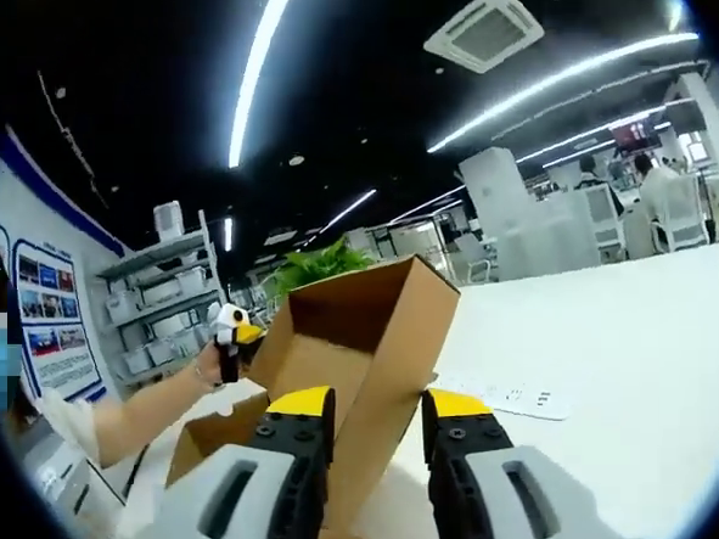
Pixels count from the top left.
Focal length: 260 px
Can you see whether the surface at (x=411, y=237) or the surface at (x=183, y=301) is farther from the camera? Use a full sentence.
Measured from the camera, the farther of the surface at (x=411, y=237) and the surface at (x=183, y=301) is the surface at (x=411, y=237).
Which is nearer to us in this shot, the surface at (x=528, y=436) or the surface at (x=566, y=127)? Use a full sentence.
Of the surface at (x=528, y=436) and the surface at (x=566, y=127), the one in front from the camera's view is the surface at (x=528, y=436).
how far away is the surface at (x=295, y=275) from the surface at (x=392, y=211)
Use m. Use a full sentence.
The straight-line distance between the surface at (x=392, y=211) and the surface at (x=295, y=275) is 4.7 m.
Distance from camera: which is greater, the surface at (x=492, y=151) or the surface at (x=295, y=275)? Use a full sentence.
Out of the surface at (x=492, y=151) and the surface at (x=295, y=275), the one further from the camera is the surface at (x=492, y=151).
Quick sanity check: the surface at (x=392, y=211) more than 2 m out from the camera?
Yes
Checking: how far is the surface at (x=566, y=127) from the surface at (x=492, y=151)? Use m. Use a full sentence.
The Euclidean distance from the surface at (x=566, y=127) to the surface at (x=492, y=151) measures 1.9 m.
